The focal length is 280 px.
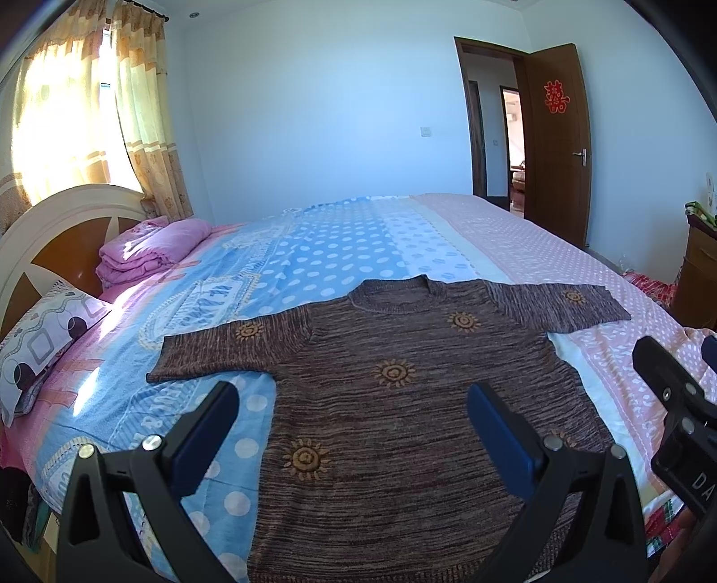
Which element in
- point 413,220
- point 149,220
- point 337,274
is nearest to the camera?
point 337,274

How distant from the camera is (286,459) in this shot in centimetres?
25.8

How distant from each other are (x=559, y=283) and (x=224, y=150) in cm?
256.1

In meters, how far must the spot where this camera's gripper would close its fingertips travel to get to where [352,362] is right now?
0.253

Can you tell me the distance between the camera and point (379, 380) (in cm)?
34.0

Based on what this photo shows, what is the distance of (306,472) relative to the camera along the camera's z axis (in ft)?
0.801

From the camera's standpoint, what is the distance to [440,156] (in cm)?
208.4

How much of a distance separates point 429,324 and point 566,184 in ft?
8.231

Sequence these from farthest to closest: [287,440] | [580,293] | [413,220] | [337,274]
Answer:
[413,220], [337,274], [580,293], [287,440]

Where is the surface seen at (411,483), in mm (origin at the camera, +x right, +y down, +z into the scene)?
(58, 169, 218)

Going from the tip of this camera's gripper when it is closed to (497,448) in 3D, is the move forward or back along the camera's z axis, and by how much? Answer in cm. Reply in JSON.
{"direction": "back", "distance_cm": 5.6}

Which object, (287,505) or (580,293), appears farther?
(580,293)

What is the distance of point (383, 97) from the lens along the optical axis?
71.73 inches

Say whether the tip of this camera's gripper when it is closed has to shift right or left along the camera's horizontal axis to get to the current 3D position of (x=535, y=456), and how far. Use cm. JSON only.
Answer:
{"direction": "right", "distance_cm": 5.2}

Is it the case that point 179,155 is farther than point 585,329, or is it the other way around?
point 179,155

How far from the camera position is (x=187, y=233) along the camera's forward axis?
1.114 metres

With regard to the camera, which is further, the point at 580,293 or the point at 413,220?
the point at 413,220

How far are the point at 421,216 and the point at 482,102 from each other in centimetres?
369.6

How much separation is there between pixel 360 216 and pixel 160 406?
1005 mm

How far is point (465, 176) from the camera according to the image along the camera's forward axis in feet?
7.095

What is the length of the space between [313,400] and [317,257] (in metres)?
0.521

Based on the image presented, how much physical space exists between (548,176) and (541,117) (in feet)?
2.019

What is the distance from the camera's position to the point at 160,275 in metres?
0.864

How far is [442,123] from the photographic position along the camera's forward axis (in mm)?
1933

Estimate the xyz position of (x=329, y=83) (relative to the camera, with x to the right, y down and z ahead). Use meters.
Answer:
(-0.177, -1.878, 1.747)

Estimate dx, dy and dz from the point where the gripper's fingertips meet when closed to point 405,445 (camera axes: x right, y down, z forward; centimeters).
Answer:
(5.8, 11.0, 12.5)

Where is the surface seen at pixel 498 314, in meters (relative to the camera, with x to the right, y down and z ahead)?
(0.247, 0.014, 0.412)
